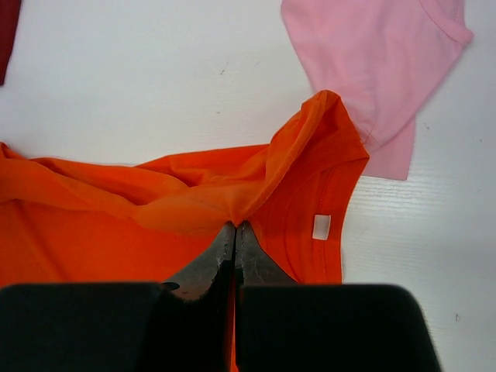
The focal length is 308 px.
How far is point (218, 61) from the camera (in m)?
0.376
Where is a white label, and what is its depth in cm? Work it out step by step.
Location: (322, 226)
Edge pixels: (320, 240), (322, 215)
Size in the image = √((322 − 320)² + (240 − 215)²) = 25 px
True size ≈ 2.6 cm
Depth = focal length × true size ÷ size in the image = 308 × 2.6 ÷ 25 = 32.0 cm
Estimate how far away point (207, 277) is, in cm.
8.2
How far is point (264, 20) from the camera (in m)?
0.364
